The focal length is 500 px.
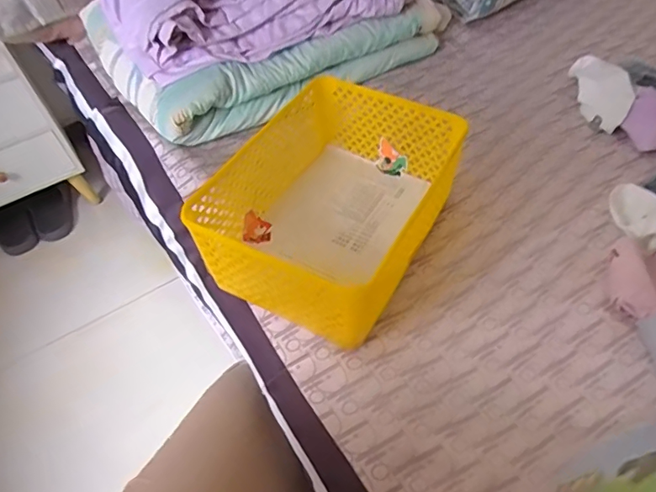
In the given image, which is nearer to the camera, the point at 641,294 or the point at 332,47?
the point at 641,294

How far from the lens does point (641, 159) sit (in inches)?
25.35

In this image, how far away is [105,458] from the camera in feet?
4.064

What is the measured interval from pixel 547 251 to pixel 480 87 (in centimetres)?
31.5

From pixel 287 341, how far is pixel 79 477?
3.210ft

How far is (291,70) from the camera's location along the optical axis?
735 mm

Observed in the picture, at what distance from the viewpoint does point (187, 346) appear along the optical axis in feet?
4.264

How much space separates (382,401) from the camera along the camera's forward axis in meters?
0.477

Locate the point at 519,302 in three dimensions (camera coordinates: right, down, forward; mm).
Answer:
(209, 62, 535)

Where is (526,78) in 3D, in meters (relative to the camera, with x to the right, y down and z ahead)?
(0.309, -0.259, 0.764)

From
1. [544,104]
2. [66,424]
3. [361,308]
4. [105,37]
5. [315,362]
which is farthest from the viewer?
[66,424]

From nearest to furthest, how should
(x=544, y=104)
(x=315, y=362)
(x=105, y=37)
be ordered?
(x=315, y=362), (x=544, y=104), (x=105, y=37)

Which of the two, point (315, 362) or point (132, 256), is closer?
point (315, 362)

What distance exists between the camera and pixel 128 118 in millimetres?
781

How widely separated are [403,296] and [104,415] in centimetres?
99.0

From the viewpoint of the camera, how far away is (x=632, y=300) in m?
0.493

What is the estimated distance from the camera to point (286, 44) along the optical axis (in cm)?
73.4

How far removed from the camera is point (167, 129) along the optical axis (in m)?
0.704

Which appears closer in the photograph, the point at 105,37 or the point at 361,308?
the point at 361,308

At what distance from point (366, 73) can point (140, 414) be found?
99.4 centimetres

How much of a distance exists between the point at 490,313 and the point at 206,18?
56.3cm

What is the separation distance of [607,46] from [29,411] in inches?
54.26

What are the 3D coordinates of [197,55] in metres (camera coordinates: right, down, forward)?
(-0.183, -0.268, 0.725)
